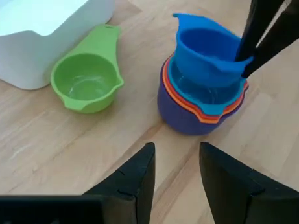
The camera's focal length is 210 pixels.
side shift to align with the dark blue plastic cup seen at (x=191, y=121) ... 1.9 centimetres right
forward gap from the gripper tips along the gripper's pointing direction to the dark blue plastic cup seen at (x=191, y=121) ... 8.4 centimetres
